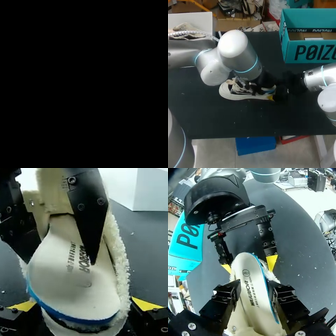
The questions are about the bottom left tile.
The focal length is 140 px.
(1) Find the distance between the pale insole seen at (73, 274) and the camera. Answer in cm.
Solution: 9.1
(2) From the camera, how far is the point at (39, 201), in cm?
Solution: 11.0
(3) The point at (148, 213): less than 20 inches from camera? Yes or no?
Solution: yes
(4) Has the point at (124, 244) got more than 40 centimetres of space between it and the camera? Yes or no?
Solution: no
